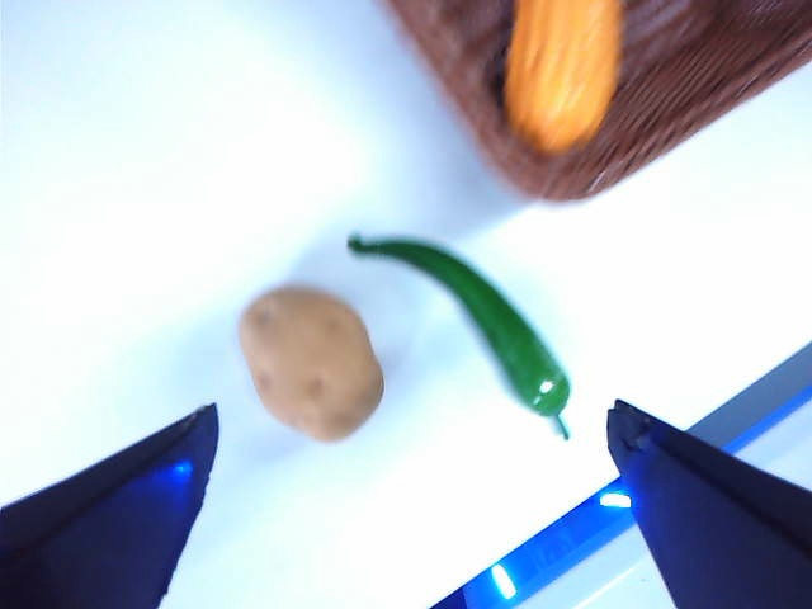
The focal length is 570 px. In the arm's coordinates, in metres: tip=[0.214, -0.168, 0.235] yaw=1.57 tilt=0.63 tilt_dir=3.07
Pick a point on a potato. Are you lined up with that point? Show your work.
Potato: at (311, 362)
Going straight down, the gripper lands at: (398, 447)
Offset right in the picture: about -0.045 m
Offset up in the picture: about 0.040 m
Picture right, in the arm's axes = (cos(yaw), sin(yaw)) = (cos(1.57), sin(1.57)) = (0.001, 1.000)
Picture up, in the arm's axes = (-sin(yaw), cos(yaw)) = (-1.000, 0.001)
Move = offset right * picture right + offset up * picture up = -0.045 * (0.001, 1.000) + 0.040 * (-1.000, 0.001) = (-0.040, -0.045) m
Goal = tip + move = (0.214, -0.168) + (-0.040, -0.045) = (0.174, -0.213) m
Length of the move = sqrt((-0.040)^2 + (-0.045)^2) = 0.060 m
Lined up (within 0.02 m)? 0.060 >= 0.02, so no
